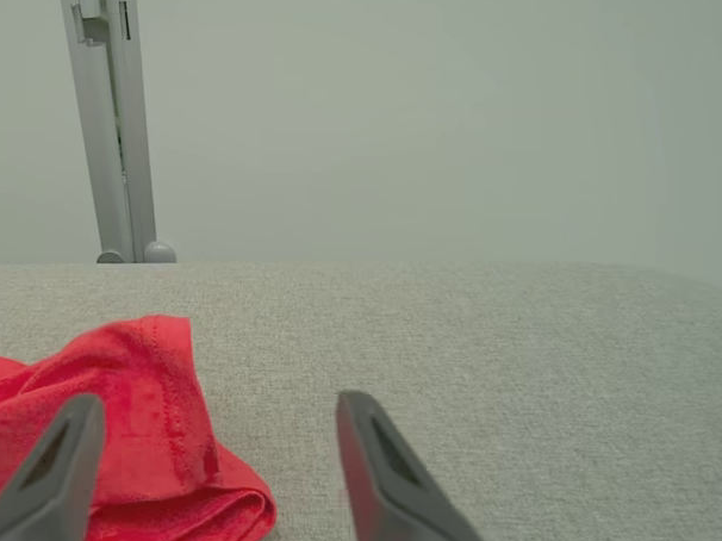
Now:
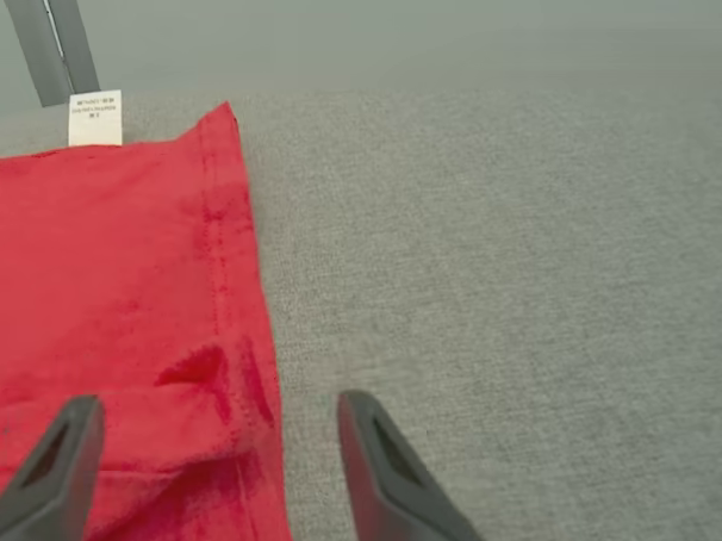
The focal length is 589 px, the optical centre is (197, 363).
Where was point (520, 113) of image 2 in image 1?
[553, 374]
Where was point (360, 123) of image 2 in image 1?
[405, 357]
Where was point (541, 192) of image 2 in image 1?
[571, 472]
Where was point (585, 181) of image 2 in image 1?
[612, 467]
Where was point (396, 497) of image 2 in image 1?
on the gripper
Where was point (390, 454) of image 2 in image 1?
on the gripper
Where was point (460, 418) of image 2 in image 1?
out of view
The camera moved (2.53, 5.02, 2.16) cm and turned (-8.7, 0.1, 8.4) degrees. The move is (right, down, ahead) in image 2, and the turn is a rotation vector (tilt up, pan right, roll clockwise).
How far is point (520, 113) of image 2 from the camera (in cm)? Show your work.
In image 1: (553, 374)
Lens distortion: small
Corrected for the turn = (553, 374) rotated by (8.7, -0.1, -8.4) degrees = (548, 231)
Shift in y = 231 - 113 = 118 px
Pixels from centre = 231 - 363 = -132 px
Depth = (focal length * move down - pixels from centre * move ahead) / shift = (589 * 5.02 - (-132) * 2.16) / 118 = (2956.78 - (-285.12)) / 118 = 3241.9 / 118 = 27.5 cm
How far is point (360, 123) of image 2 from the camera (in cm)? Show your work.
In image 1: (405, 357)
Lens distortion: small
Corrected for the turn = (405, 357) rotated by (8.7, -0.1, -8.4) degrees = (398, 236)
Shift in y = 236 - 123 = 113 px
Pixels from centre = 236 - 363 = -127 px
Depth = (focal length * move down - pixels from centre * move ahead) / shift = (589 * 5.02 - (-127) * 2.16) / 113 = (2956.78 - (-274.32)) / 113 = 3231.1 / 113 = 28.6 cm
